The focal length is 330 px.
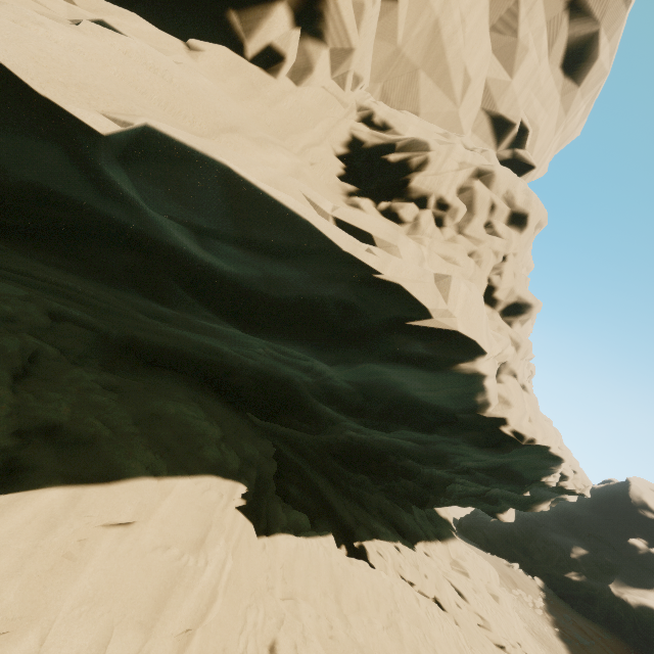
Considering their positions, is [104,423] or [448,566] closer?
[104,423]

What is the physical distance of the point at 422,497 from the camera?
17281mm

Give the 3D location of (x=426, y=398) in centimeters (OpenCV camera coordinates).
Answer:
(278, 198, 913)

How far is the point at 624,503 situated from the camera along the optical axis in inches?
1895

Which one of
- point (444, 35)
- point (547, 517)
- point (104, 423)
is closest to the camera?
point (104, 423)

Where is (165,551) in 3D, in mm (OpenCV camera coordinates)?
(-2842, 3936, 5738)

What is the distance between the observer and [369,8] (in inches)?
304

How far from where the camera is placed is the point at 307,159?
738 centimetres

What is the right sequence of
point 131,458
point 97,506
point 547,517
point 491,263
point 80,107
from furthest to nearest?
point 547,517, point 491,263, point 131,458, point 97,506, point 80,107

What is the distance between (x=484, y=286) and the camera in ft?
26.3

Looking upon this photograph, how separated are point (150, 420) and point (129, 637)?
4540 millimetres

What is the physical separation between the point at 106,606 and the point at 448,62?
19603 millimetres

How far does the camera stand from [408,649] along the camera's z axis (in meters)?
8.24

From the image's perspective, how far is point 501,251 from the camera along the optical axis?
8727 mm

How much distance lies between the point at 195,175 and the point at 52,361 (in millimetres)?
9837

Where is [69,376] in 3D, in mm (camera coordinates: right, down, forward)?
(-6705, 1293, 8531)

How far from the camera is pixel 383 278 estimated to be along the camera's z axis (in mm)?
3953

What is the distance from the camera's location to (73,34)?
3240mm

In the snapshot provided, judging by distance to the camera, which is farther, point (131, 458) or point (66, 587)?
point (131, 458)

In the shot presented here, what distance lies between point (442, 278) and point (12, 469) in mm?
7794

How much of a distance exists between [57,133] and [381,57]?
14.0 metres

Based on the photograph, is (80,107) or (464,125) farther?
(464,125)

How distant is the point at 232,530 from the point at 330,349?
550cm
